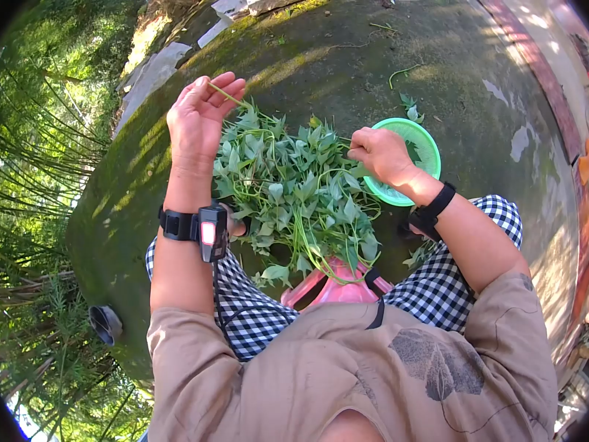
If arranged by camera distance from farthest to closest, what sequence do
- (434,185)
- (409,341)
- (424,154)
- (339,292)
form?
(424,154), (339,292), (434,185), (409,341)

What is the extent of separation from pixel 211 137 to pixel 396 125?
62.4 centimetres

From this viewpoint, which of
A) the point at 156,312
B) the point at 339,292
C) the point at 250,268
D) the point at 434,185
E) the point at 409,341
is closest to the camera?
the point at 409,341

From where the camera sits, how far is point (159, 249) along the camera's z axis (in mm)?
262

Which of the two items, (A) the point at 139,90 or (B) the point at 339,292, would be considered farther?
(A) the point at 139,90

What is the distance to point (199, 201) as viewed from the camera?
0.274 meters

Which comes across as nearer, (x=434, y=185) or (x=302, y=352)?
(x=302, y=352)

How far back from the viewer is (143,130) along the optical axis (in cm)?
82.6

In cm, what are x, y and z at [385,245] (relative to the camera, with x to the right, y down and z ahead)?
(32.2, 8.7, 75.8)

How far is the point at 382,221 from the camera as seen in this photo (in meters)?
0.736

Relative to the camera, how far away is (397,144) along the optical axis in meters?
0.299

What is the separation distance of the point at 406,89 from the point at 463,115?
0.885 ft

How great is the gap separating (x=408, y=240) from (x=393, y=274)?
0.492ft

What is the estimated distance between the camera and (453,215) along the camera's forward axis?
10.23 inches

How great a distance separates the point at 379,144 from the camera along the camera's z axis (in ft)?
0.970

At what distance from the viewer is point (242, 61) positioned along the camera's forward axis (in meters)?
0.754

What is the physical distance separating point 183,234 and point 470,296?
452 mm

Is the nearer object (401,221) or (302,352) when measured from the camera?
(302,352)

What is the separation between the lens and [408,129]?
663mm

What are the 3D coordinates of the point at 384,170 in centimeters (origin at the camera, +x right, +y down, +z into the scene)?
(13.0, -7.4, 30.6)

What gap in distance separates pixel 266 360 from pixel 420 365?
179mm

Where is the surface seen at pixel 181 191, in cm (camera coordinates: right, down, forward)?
(-14.1, -3.7, 25.7)

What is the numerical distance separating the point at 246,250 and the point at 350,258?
17.36 inches
